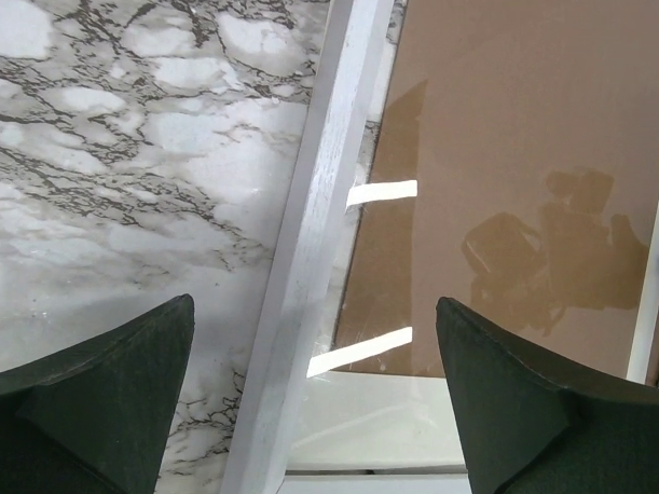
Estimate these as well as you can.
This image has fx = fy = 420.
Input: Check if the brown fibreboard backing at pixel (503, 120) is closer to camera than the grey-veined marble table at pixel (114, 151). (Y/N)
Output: N
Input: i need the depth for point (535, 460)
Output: Approximately 7.6 cm.
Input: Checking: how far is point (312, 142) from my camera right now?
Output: Its depth is about 19.1 cm.
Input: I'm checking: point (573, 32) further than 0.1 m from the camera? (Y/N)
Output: Y
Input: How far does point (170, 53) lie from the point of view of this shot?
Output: About 17.1 cm from the camera.
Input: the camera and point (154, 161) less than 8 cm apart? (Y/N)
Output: N
